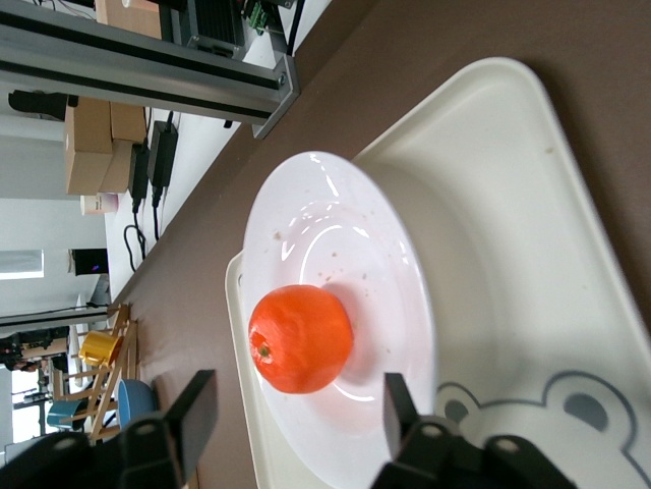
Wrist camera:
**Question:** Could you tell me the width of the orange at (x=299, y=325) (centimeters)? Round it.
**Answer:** Close to 7 cm.

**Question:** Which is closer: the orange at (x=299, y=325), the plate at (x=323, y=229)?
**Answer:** Closer: the orange

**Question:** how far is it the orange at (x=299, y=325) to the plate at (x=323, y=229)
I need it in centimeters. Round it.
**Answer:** I'd say 9 cm.

